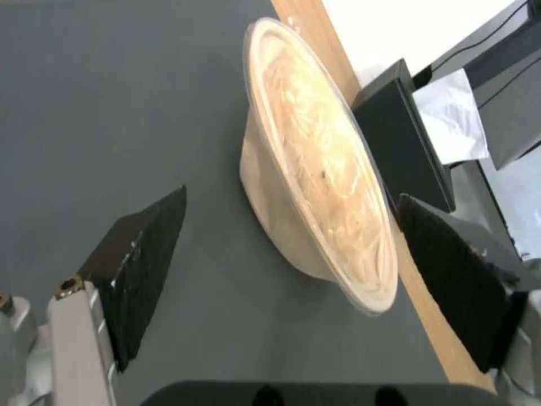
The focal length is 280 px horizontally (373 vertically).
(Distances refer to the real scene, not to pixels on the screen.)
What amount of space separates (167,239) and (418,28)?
0.574 m

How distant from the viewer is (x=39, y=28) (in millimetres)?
165

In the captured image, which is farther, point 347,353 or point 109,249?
point 347,353

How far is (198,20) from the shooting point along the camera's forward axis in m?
0.266

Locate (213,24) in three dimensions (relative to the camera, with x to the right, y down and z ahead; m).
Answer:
(-0.059, -0.140, 0.281)

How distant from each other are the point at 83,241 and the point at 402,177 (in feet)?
1.505

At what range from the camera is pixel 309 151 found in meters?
0.279

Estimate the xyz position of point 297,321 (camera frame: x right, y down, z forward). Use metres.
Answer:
(0.025, 0.080, 0.253)

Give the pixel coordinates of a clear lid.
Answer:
(315, 170)

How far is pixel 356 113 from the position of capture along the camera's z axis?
46.3 cm

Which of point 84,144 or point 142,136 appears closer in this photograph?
point 84,144

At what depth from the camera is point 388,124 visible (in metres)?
0.445

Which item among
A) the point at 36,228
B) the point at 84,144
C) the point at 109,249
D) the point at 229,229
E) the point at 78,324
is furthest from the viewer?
the point at 229,229

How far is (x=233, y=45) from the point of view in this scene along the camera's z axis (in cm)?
29.4

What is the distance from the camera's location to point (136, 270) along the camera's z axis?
0.088 m

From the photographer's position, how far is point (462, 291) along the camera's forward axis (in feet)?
0.292

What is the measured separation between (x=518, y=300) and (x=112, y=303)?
0.365 feet

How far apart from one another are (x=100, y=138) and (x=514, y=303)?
0.207m
